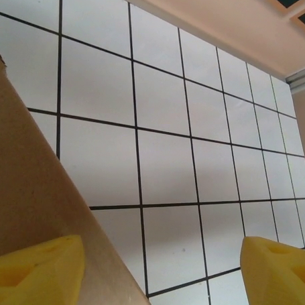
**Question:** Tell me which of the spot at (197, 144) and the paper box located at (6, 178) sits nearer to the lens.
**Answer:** The paper box located at (6, 178).

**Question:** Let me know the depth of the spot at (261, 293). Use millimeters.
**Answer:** 77 millimeters.

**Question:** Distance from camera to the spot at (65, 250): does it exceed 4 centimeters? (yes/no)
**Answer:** Yes.

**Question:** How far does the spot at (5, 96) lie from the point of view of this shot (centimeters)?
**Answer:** 10.4 centimeters.

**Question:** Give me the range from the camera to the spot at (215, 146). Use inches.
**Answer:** 17.1 inches.

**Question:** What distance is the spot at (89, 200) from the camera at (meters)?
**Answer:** 0.283 meters.

